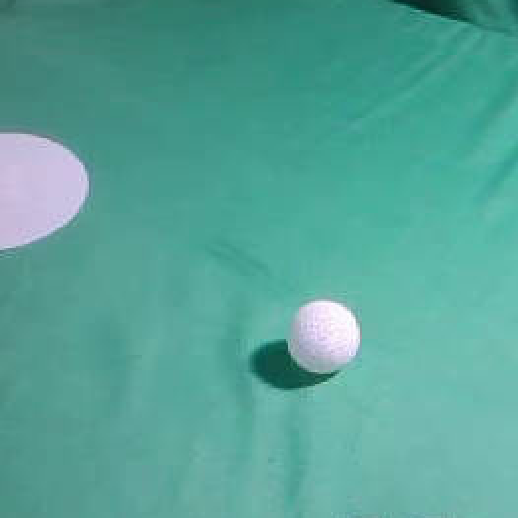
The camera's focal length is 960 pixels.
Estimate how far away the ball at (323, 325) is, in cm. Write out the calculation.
Physical size ≈ 4.0 cm
Edge pixels: (323, 300), (323, 373)
Size in the image = 373 − 300 = 73 px
Distance = focal length × physical size / size in the image = 960 × 4.0 / 73 = 52.6 cm
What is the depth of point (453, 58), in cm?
81.9
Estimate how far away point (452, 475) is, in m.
0.491
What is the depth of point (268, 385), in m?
0.540
